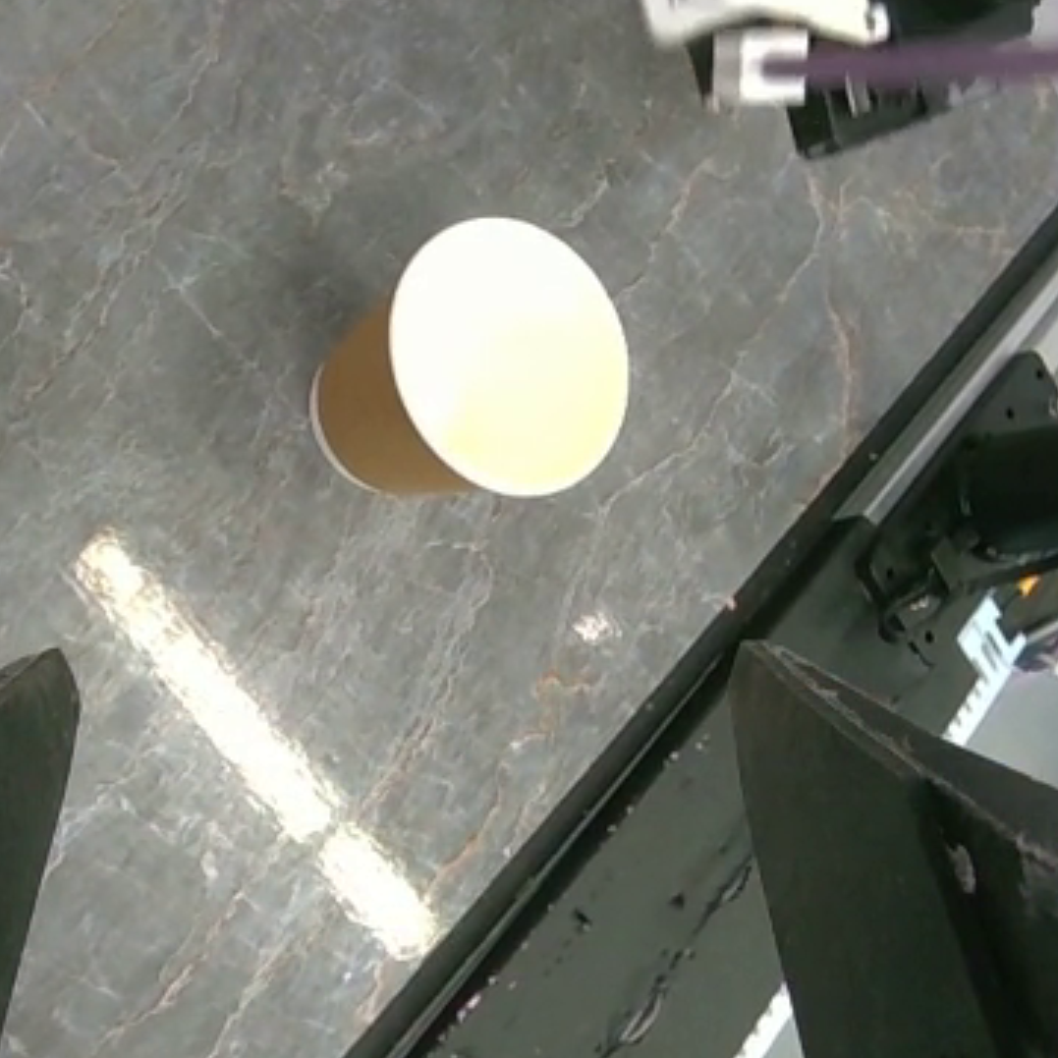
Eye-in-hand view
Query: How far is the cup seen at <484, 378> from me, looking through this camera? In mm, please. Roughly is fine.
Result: 355 mm
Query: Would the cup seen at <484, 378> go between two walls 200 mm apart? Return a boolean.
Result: True
